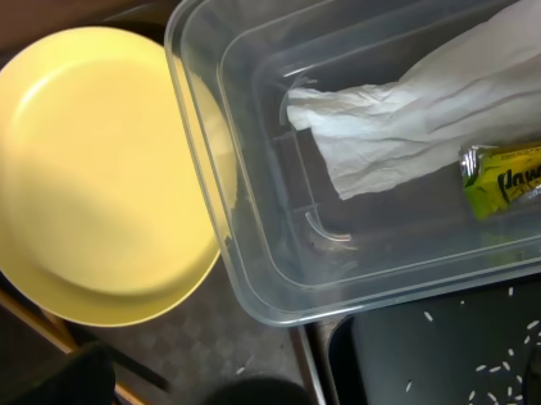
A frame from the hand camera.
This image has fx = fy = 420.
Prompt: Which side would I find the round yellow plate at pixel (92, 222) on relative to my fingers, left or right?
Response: It's left for the round yellow plate at pixel (92, 222).

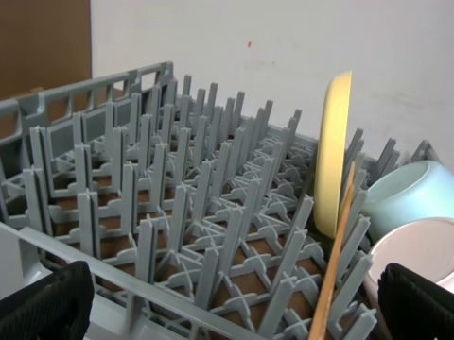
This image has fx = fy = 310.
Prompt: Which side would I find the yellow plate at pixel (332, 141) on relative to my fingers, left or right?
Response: It's right for the yellow plate at pixel (332, 141).

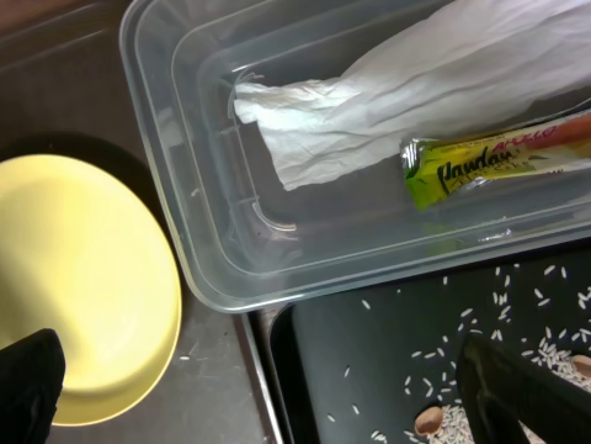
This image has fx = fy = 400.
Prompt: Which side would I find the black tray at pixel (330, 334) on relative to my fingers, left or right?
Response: It's right for the black tray at pixel (330, 334).

